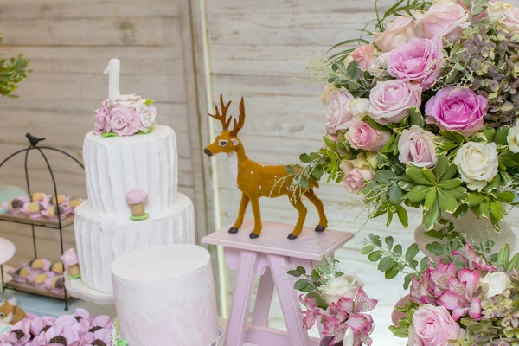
The maximum extent of the brown deer figurine at (259,177) is roughly twenty-five centimetres.
The width of the floral arrangement at (335,304) is thirteen centimetres.
The white tiered cake at (128,188) is approximately eighteen centimetres in width.
A straight line from the floral arrangement at (335,304) to the brown deer figurine at (259,177) would be thirty-three centimetres long.
Judging from the image, the white tiered cake at (128,188) is about thirty-nine centimetres long.
